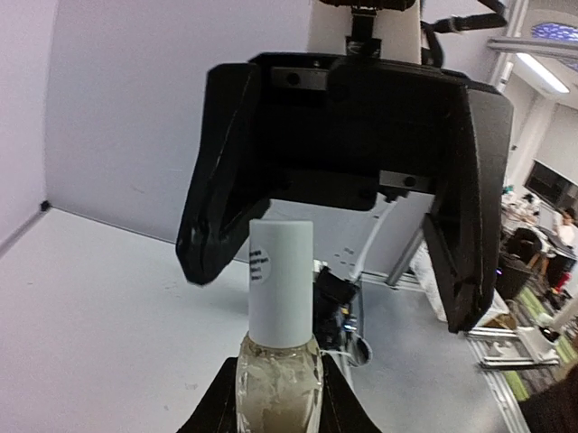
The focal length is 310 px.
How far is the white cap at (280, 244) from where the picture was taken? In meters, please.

around 0.070m

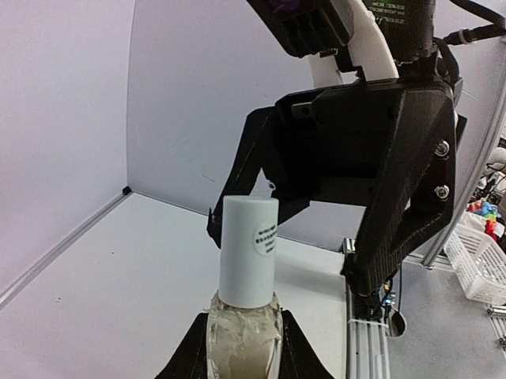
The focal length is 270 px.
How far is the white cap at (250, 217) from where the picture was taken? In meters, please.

around 0.073m

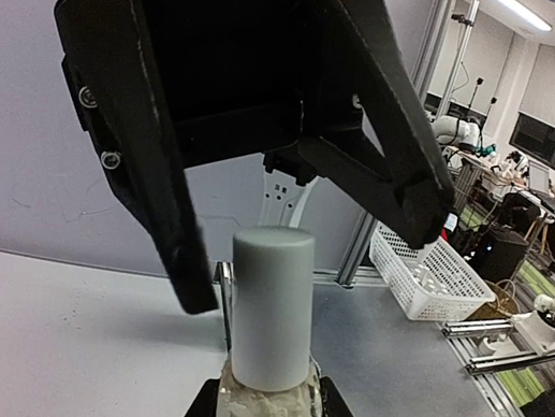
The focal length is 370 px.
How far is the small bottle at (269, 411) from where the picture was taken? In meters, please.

around 0.064m

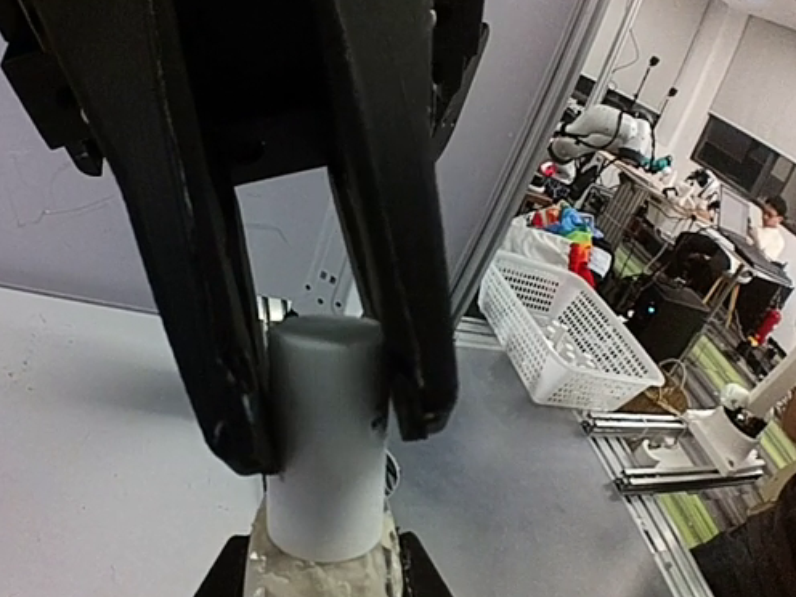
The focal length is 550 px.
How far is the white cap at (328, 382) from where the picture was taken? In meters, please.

around 0.064m

